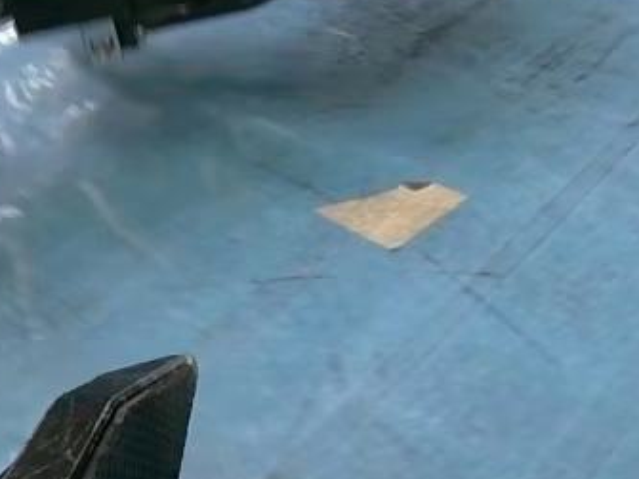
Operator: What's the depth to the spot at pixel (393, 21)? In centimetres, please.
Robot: Looks like 24.9 centimetres.
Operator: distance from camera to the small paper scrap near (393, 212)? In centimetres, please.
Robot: About 18.1 centimetres.
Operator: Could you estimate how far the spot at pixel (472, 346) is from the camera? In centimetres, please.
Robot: Roughly 14.7 centimetres.
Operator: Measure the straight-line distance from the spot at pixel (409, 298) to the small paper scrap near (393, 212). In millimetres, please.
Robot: They're about 28 millimetres apart.
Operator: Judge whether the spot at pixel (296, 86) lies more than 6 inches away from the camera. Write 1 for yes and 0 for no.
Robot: 1
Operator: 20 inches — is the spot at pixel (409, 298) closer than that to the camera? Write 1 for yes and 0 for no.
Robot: 1
